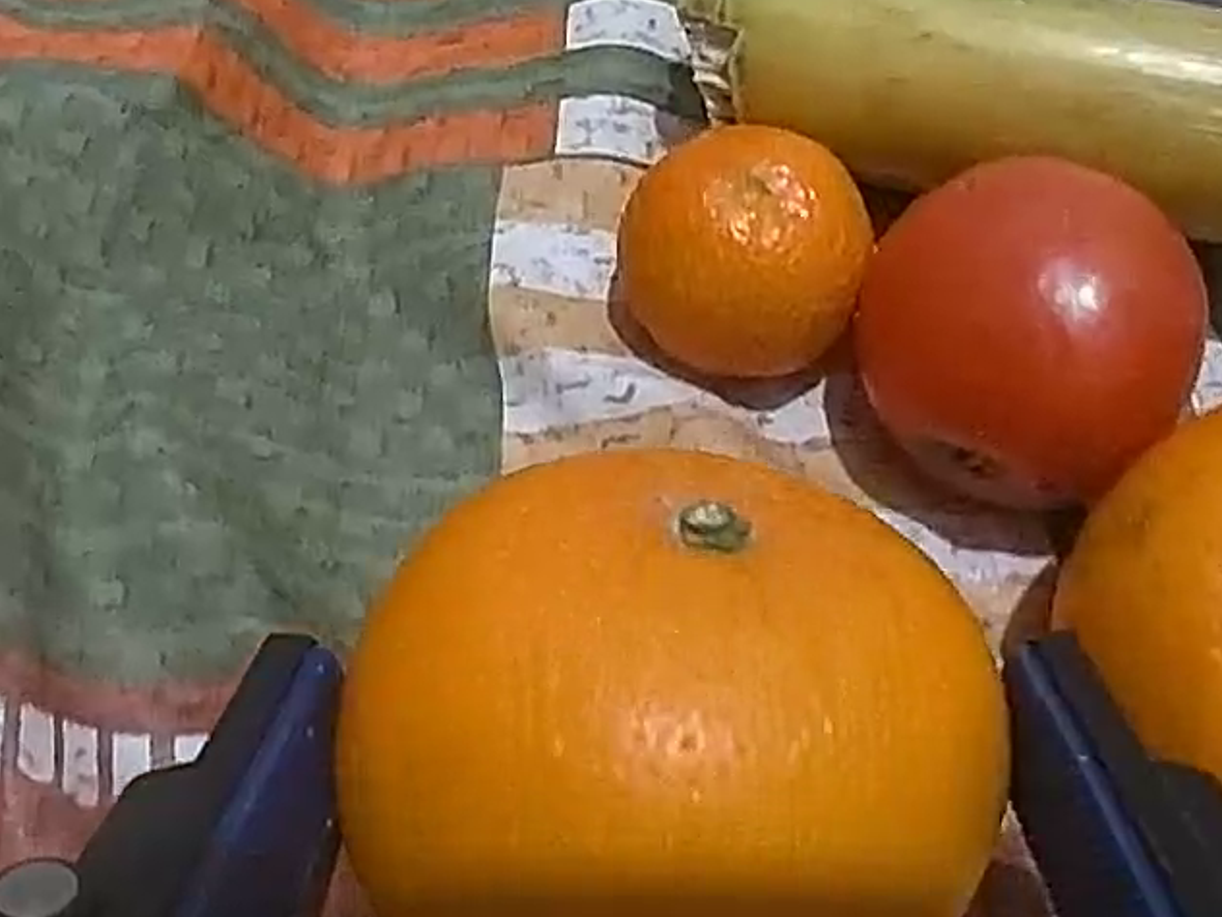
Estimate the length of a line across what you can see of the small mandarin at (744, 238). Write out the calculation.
Physical size: about 3.8 cm
Edge pixels: (698, 376), (782, 129)
Size in pixels = sqrt((782 - 698)^2 + (376 - 129)^2) = 261 px
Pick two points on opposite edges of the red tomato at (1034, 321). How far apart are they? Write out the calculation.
Physical size: about 4.9 cm
Edge pixels: (897, 450), (1157, 207)
Size in pixels = sqrt((1157 - 897)^2 + (450 - 207)^2) = 356 px
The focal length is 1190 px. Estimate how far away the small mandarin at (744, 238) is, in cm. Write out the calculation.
Depth = focal length * physical size / size in pixels = 1190 * 3.8 / 261 = 17.3 cm
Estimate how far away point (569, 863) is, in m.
0.088
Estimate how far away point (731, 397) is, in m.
0.174
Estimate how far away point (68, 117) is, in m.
0.165
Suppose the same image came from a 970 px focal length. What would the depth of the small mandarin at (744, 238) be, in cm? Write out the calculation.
Depth = focal length * physical size / size in pixels = 970 * 3.8 / 261 = 14.1 cm
